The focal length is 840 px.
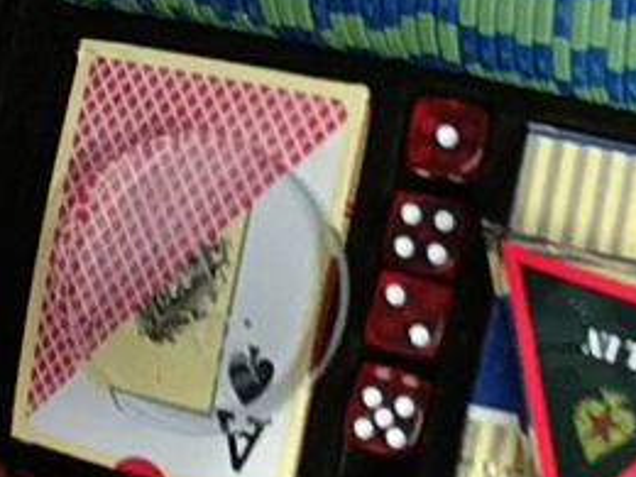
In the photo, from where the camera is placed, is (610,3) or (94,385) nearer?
(610,3)

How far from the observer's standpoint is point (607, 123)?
0.535 feet

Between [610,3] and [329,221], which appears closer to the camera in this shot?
[610,3]

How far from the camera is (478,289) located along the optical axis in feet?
0.557

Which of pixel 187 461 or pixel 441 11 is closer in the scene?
pixel 441 11

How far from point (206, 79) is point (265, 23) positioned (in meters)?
0.018

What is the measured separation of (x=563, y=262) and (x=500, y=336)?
2.0 cm

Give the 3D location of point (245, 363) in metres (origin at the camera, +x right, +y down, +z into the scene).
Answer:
(-0.015, 0.025, 0.170)

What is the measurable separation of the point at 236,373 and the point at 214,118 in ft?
0.172

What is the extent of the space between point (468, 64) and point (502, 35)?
0.036 ft

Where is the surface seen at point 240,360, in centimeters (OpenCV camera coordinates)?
(-1.6, 2.5, 17.0)

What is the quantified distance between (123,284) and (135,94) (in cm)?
4.0

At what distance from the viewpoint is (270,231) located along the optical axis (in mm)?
169

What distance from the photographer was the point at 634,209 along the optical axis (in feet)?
0.525

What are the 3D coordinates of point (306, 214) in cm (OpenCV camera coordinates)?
(-0.2, -0.5, 16.9)

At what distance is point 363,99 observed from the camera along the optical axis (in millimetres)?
168

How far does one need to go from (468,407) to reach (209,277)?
0.059 m

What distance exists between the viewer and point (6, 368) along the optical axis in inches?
7.06

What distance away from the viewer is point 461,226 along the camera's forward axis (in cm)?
17.0

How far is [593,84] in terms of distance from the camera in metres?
0.154

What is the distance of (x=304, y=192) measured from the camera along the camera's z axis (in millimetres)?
168
